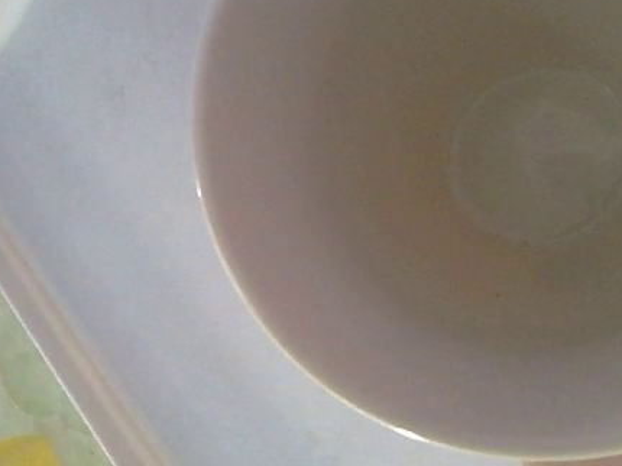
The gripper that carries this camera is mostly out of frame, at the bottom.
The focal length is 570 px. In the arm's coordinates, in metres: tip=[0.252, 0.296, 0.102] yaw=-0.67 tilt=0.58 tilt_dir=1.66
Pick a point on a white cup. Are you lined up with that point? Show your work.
White cup: pixel (491, 165)
Where the gripper would land: (450, 349)
Gap right in the picture: about 0.015 m
Gap up in the picture: about 0.052 m
Picture right, in the arm's axes = (cos(yaw), sin(yaw)) = (cos(-0.67), sin(-0.67)) = (0.784, -0.621)
Picture up, in the arm's axes = (-sin(yaw), cos(yaw)) = (0.621, 0.784)
Move = gap right * picture right + gap up * picture up = 0.015 * (0.784, -0.621) + 0.052 * (0.621, 0.784) = (0.044, 0.031) m
Target = tip + move = (0.252, 0.296) + (0.044, 0.031) = (0.296, 0.327) m
Distance to move = sqrt(0.044^2 + 0.031^2) = 0.054 m
Lined up (within 0.02 m)? 0.054 >= 0.02, so no
